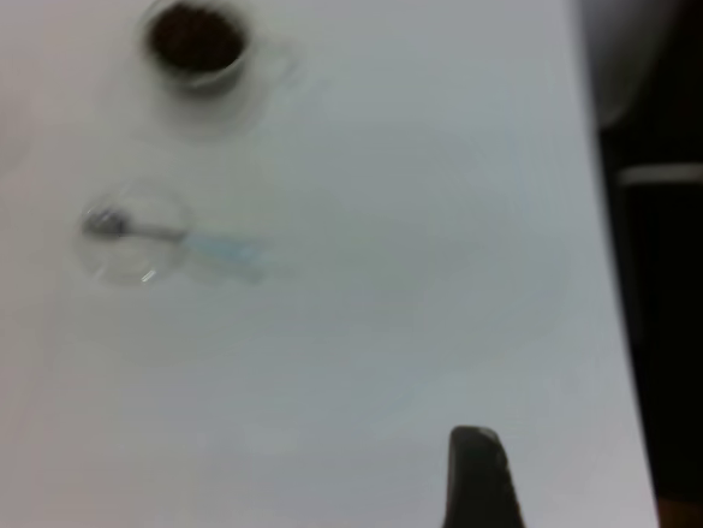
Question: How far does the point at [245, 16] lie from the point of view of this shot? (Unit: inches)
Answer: 26.0 in

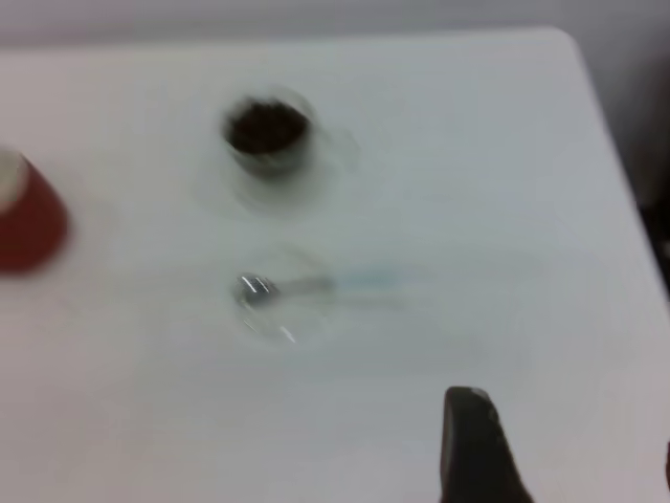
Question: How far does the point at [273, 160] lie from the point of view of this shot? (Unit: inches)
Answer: 21.4 in

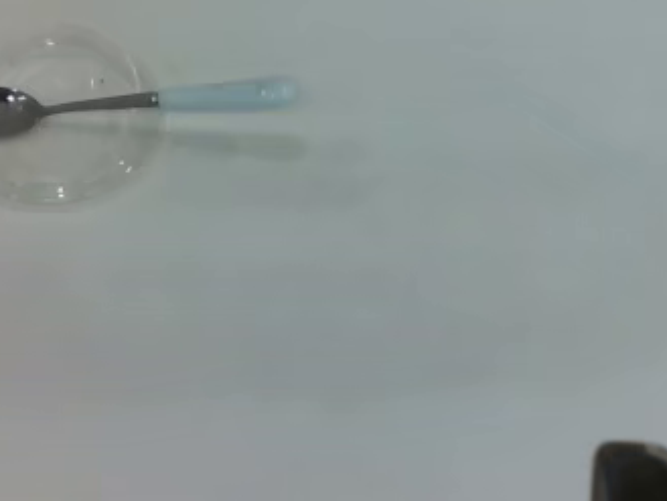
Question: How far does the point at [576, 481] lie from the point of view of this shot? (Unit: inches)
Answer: 18.9 in

